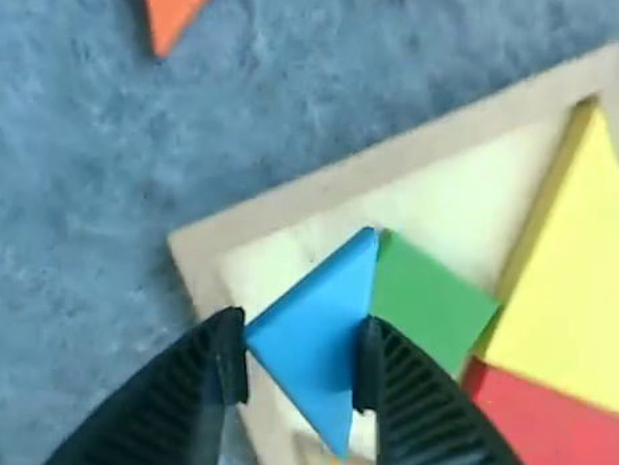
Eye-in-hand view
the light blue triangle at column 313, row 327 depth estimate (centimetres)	12
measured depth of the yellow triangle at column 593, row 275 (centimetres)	15
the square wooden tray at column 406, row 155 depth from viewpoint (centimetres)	15
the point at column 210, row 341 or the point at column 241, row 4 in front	point at column 210, row 341
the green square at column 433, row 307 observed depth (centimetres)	15
